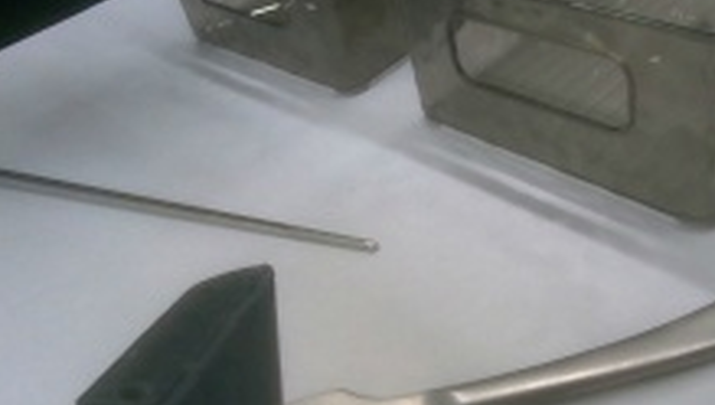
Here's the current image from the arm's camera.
Prompt: Need depth of the point at <63, 70> from the camera.
Response: 0.476m.

Prompt: What's the distance between the point at <579, 380> and the knife seen at <524, 380>?
Response: 0.017m.

Prompt: does the camera sit more than 0.094m from the knife seen at <524, 380>
Response: Yes.

Prompt: I want to know how far the point at <579, 380> is from the camera.
Response: 0.205m.

